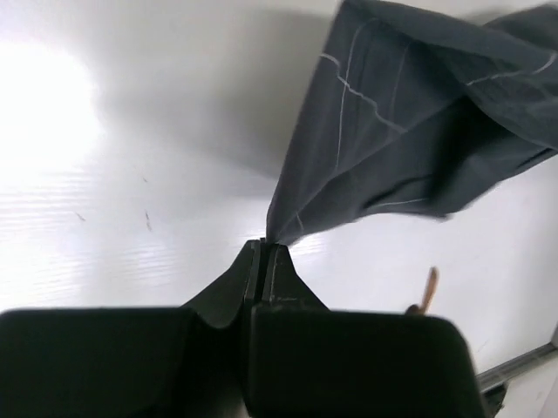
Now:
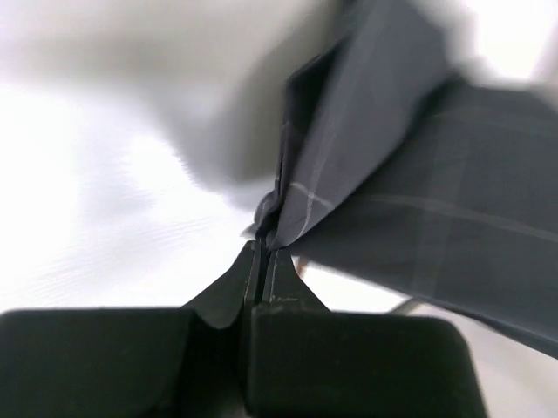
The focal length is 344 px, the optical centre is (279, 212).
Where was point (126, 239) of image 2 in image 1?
[334, 236]
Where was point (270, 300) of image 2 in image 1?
on the gripper
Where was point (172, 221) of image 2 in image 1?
[358, 229]
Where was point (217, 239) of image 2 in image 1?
[377, 249]
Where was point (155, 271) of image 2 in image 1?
[341, 264]
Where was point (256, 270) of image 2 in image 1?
on the gripper
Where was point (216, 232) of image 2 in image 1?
[377, 243]
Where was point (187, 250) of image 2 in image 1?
[360, 253]
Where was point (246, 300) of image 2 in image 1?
on the gripper
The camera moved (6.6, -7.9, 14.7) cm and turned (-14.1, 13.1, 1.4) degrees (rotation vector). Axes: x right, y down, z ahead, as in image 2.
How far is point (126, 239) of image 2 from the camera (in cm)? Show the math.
In image 1: (334, 236)
Lens distortion: small
Corrected for the turn = (334, 236) rotated by (14.1, -13.1, -1.4) degrees = (254, 150)
Parallax in x = 254 - 126 = 128 px
Pixels from centre = 254 - 279 = -25 px
Depth = (focal length * move right - pixels from centre * move ahead) / parallax = (344 * 6.6 - (-25) * 14.7) / 128 = (2270.4 - (-367.5)) / 128 = 2637.9 / 128 = 20.6 cm
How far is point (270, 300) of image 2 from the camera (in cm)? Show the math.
In image 1: it moves with the camera, so can't triangulate
Depth by eye ≈ 8.4 cm
